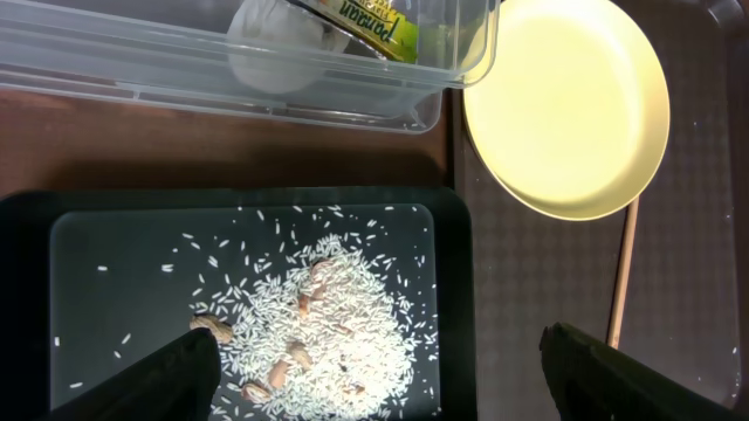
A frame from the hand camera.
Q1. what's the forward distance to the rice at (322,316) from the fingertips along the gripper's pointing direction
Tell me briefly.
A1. 13.2 centimetres along the approach axis.

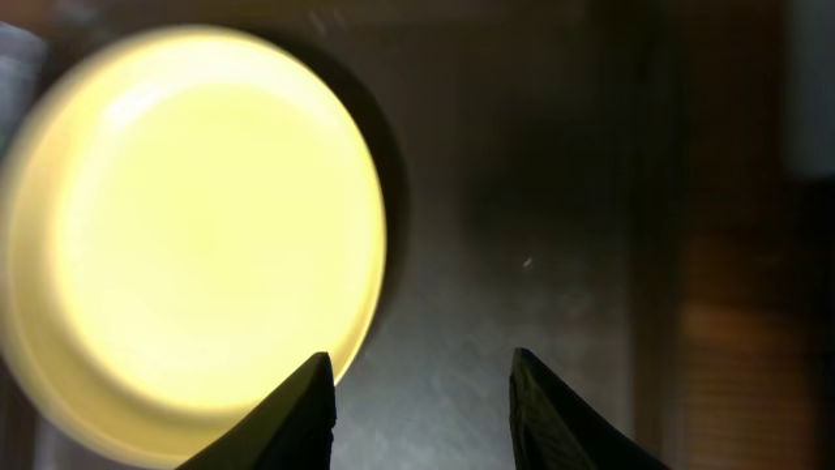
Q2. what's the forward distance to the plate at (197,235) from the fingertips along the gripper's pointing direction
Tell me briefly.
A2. 11.5 centimetres along the approach axis.

